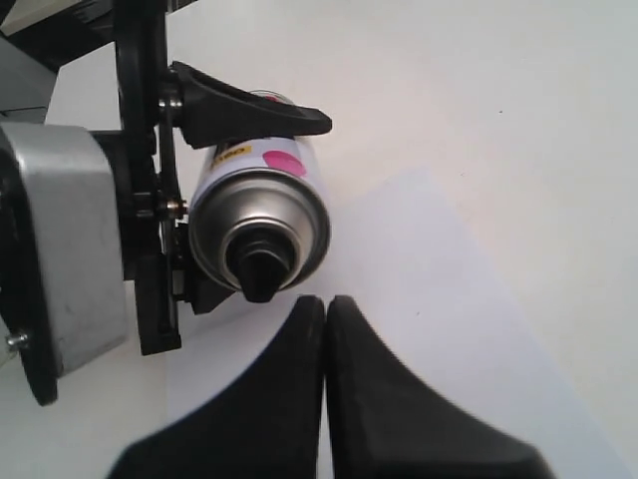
<question>For the log: distance between pixel 267,294 and pixel 212,166 in inches?</question>
<answer>approx. 2.6in</answer>
<question>For this image, determine the depth of pixel 449,164. In inches, please.</question>
<answer>approx. 14.6in</answer>
<question>Which of pixel 482,206 or pixel 543,289 is the shorter distance from the camera?</question>
<answer>pixel 543,289</answer>
<question>Pixel 212,166 or pixel 267,294: which one is farther away from the camera?</question>
<answer>pixel 212,166</answer>
<question>Which is nearest the camera out of pixel 425,18 and pixel 80,225?</question>
<answer>pixel 80,225</answer>
